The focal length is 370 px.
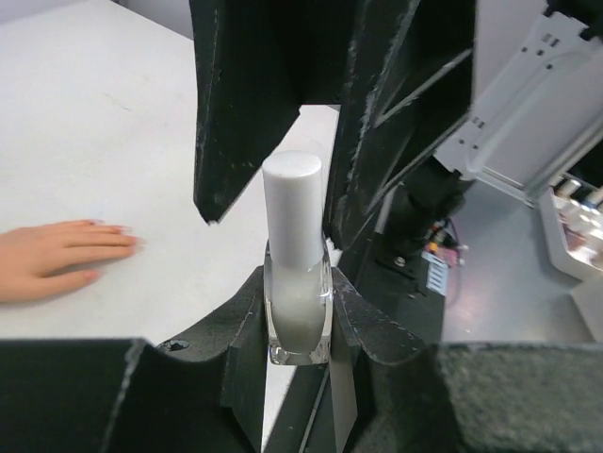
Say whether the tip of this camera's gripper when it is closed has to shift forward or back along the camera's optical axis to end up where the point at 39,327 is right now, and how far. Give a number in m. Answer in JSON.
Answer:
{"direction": "forward", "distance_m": 0.214}

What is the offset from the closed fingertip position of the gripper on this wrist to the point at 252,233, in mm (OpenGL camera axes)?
(-70, 15, -367)

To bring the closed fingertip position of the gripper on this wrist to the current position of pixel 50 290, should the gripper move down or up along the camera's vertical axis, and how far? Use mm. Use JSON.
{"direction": "down", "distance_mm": 41}

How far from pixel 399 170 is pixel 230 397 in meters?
0.095

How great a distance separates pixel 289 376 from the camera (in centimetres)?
41.0

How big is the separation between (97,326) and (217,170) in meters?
0.347

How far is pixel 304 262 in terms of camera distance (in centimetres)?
11.2

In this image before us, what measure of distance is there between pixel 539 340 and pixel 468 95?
55.3 centimetres

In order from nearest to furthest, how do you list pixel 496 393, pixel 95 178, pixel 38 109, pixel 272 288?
pixel 496 393
pixel 272 288
pixel 95 178
pixel 38 109

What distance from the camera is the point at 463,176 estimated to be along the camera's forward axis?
1.541 ft

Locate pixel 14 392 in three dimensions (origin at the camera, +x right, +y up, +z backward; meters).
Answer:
(-0.025, -0.014, -0.032)

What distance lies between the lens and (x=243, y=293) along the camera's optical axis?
0.373ft

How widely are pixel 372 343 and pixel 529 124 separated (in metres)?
0.814

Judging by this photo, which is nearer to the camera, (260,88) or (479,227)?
(260,88)

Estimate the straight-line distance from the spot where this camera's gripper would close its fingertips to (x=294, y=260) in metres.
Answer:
0.040

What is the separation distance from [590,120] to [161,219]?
0.775 meters

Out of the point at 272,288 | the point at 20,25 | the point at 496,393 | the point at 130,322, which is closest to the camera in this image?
the point at 496,393

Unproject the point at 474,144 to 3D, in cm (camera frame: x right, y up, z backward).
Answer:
(20.9, 10.7, -45.0)

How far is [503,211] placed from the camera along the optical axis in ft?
2.413

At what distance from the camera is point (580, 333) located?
0.582m

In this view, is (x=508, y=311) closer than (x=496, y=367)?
No

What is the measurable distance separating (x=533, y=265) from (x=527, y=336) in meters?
0.165

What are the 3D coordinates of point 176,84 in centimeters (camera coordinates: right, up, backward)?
(-23.5, 27.3, -68.1)

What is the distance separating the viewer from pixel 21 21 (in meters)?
0.661

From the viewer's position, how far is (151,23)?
0.791 meters

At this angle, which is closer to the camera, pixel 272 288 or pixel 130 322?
pixel 272 288

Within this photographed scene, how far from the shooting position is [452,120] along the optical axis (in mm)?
132
